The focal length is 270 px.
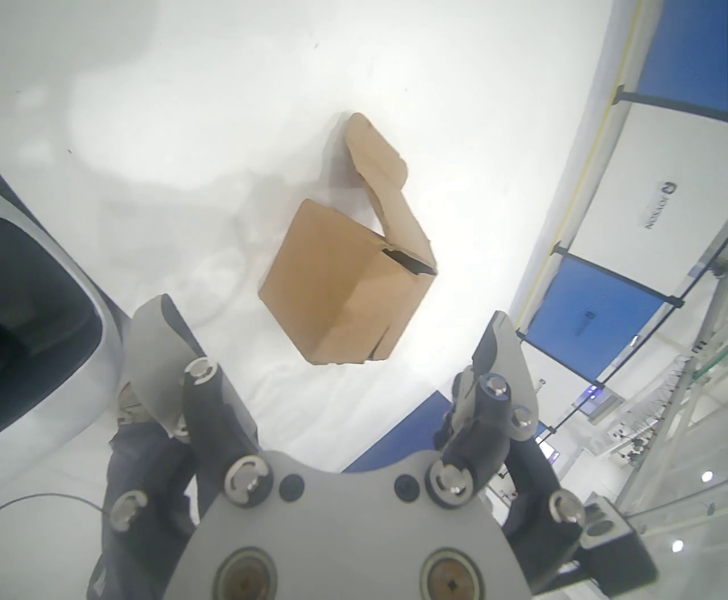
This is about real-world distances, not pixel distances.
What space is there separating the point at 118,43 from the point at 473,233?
377 mm

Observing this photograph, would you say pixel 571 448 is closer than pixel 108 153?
No

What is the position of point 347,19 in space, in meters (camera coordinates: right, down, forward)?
(-0.004, -0.162, 0.147)

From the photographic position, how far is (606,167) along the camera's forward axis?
85.02 inches

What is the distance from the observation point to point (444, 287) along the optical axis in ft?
1.318

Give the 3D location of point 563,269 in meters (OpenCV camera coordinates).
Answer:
(2.261, -0.332, 2.854)

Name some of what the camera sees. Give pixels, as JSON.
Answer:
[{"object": "carton", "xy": [341, 295]}]

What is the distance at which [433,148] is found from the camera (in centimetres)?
24.2

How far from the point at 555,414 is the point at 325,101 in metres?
4.894

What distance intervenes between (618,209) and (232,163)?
3197 millimetres

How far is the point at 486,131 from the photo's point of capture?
273 millimetres

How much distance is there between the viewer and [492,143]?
0.289m

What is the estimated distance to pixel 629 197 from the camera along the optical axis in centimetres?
209.9

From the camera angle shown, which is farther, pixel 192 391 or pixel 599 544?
pixel 599 544

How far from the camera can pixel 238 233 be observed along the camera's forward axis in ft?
0.581

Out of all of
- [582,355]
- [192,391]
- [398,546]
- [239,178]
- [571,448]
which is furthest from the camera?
[571,448]

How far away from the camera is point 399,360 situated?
440 mm

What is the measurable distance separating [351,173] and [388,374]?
1.078 ft
